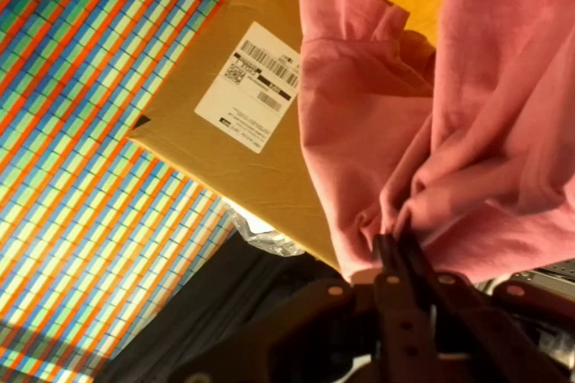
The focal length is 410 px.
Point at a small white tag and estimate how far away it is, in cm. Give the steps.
Pixel: (248, 99)
Edge pixels: (226, 132), (284, 44)
Span in the image = √((284 − 226)² + (132 − 44)²) = 105 px
Physical span ≈ 14.8 cm
Distance from the camera = focal length × physical span / span in the image = 410 × 14.8 / 105 = 57.8 cm
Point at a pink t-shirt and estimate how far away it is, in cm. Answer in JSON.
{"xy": [491, 144], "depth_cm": 16.1}
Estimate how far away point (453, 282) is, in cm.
12.6
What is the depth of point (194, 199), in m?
1.04
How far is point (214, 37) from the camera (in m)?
0.55
